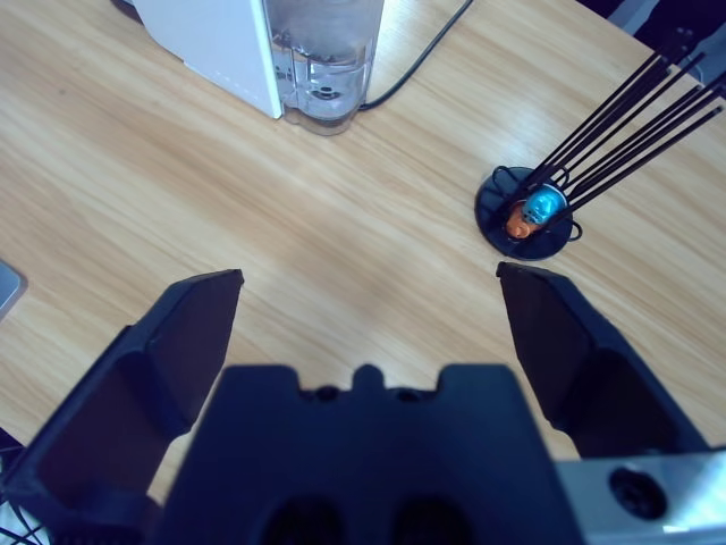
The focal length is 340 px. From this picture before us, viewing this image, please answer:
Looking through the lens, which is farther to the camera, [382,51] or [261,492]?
[382,51]

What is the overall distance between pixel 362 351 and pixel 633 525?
28.7cm

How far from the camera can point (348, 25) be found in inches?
9.91

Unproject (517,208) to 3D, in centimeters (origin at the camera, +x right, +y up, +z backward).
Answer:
(14.6, 7.9, -33.6)

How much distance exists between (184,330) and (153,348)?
13 millimetres

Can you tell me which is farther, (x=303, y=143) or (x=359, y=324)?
(x=303, y=143)

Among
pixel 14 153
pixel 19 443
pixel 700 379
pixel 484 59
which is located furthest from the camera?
pixel 484 59

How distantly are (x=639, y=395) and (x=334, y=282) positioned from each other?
0.941 ft

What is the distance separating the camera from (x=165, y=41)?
13.87 inches

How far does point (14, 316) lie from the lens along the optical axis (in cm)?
29.2

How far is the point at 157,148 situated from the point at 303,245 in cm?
18.2

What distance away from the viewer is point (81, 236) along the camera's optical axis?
0.315m

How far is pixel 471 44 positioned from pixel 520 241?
269 millimetres

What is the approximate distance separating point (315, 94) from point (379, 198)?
0.376ft

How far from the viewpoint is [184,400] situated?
0.272 ft

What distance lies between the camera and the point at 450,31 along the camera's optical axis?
1.395ft

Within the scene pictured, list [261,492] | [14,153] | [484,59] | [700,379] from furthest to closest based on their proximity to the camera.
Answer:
1. [484,59]
2. [700,379]
3. [14,153]
4. [261,492]

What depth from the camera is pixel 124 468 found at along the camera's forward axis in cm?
6.8

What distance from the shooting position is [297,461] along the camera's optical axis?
4.5cm

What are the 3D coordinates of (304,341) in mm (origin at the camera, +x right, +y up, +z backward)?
(-63, -51, -319)

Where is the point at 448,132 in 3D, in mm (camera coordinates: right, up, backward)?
(90, 181, -391)

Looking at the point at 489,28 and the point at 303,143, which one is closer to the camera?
the point at 303,143

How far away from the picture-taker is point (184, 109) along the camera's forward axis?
0.357 meters
